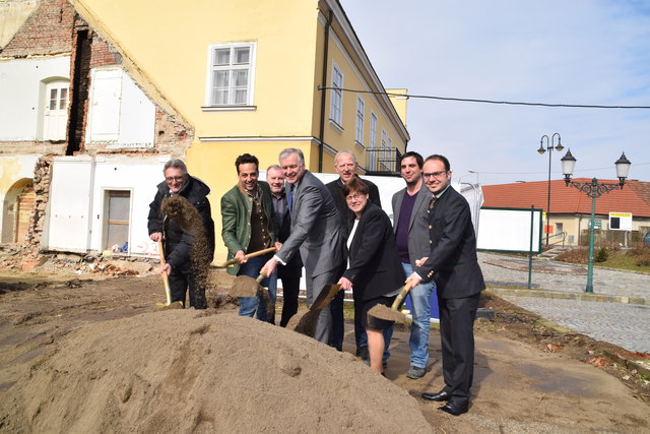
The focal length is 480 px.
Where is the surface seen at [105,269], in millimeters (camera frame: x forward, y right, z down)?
(12172, -5539, 1330)

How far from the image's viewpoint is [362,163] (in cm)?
1828

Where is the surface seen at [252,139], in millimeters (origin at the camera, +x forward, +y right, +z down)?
(11828, -1778, -1890)

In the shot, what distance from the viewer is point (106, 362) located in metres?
2.83

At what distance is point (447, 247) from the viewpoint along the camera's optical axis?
337 centimetres

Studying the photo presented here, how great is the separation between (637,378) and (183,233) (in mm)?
4488

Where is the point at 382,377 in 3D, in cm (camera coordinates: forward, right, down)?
(297, 35, 99)

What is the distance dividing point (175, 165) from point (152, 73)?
9577mm

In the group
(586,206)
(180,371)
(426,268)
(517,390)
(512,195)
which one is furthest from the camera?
(512,195)

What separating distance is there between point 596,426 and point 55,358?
145 inches

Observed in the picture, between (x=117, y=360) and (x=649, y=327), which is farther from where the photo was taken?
(x=649, y=327)

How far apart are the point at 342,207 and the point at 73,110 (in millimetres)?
11392

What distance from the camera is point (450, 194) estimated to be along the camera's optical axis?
11.7 feet

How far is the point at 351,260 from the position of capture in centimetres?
366

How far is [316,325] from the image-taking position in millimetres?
3850

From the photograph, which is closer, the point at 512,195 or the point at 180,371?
the point at 180,371

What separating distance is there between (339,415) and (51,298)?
7237mm

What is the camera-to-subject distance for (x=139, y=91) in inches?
492

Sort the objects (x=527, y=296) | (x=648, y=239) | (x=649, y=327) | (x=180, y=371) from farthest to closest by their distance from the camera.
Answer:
(x=648, y=239), (x=527, y=296), (x=649, y=327), (x=180, y=371)

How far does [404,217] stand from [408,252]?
326 millimetres

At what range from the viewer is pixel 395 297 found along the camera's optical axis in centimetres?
382

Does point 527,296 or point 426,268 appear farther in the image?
point 527,296

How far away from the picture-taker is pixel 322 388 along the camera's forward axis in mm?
2633
